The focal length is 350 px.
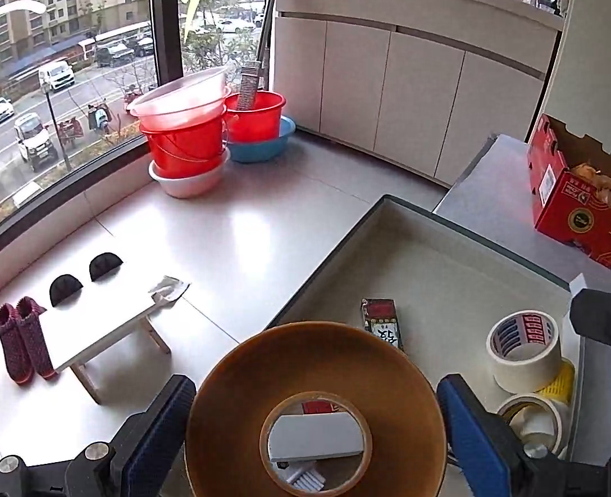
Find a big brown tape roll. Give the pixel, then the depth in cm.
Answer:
[240,466], 8.9 cm

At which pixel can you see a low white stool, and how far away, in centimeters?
(100, 326), 63.2 centimeters

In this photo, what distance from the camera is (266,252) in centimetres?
108.2

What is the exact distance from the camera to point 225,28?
4.382ft

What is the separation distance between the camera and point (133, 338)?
0.826 metres

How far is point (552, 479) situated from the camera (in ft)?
0.157

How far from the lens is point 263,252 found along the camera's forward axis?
1.082m

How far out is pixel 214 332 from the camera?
0.859 metres

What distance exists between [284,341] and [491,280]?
0.797ft

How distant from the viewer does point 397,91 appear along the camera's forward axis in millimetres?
1206

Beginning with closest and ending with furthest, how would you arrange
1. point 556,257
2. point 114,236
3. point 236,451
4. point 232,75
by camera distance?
point 236,451 < point 556,257 < point 114,236 < point 232,75

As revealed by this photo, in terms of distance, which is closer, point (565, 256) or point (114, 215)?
point (565, 256)

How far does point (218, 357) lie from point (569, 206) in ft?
2.585

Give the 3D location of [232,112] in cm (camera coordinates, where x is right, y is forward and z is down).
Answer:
(-29.7, 131.0, -55.9)

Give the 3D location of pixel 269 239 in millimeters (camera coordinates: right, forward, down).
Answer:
(-116, 1122, -29)

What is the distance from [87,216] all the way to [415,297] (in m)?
1.350

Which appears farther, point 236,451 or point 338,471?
point 338,471

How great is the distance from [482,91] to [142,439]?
50.22 inches

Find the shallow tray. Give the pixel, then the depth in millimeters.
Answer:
(437, 264), 288 millimeters

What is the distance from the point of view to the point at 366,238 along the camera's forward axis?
0.294 m
